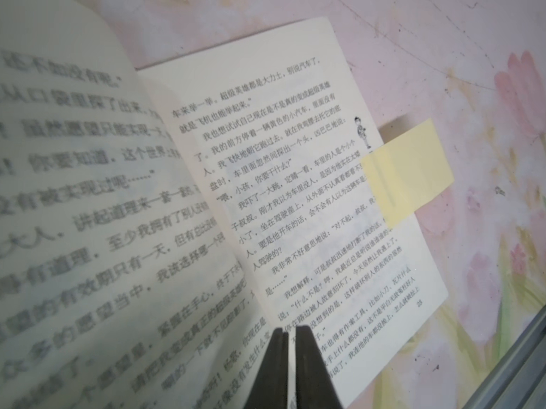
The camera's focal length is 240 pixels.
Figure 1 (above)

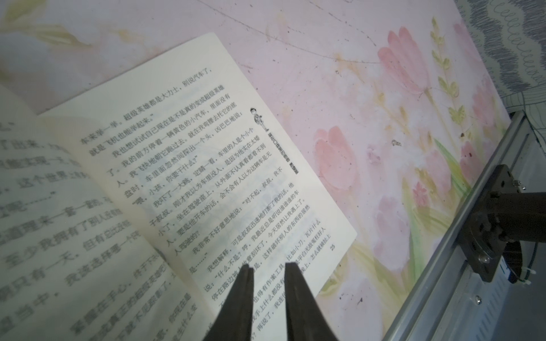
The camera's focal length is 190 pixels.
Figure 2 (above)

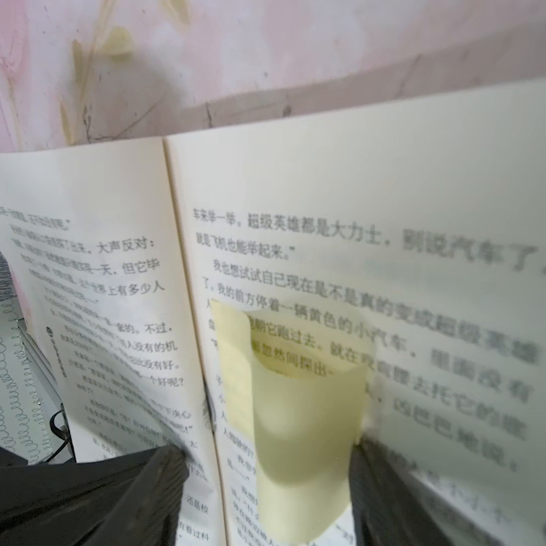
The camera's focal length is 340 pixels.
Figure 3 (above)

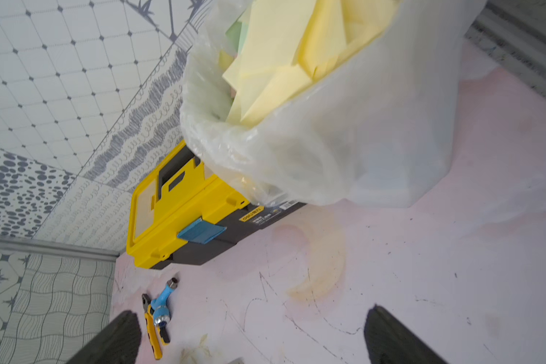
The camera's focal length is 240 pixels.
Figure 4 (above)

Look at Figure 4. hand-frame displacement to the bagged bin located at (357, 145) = Right by 74 mm, then up by 33 mm, then forward by 102 mm.
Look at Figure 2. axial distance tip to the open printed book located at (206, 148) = 68 mm.
